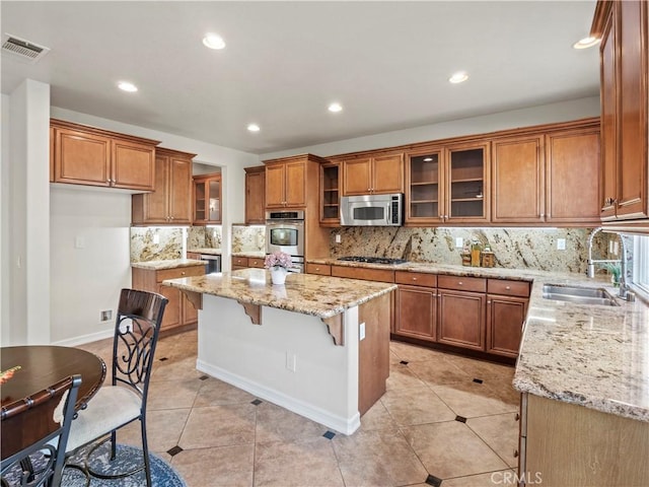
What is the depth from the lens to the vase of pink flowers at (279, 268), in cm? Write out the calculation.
Opposite edges: (278, 251), (278, 285)
True span across the view: about 27.4 cm
Span in pixels = 285 - 251 = 34 px
Focal length: about 330 px
Distance from the camera = focal length * true span / span in pixels = 330 * 27.4 / 34 = 265.9 cm
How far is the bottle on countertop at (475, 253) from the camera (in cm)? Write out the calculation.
Opposite edges: (475, 242), (475, 266)
True span across the view: about 29.1 cm
Span in pixels = 266 - 242 = 24 px
Distance from the camera = focal length * true span / span in pixels = 330 * 29.1 / 24 = 400.1 cm
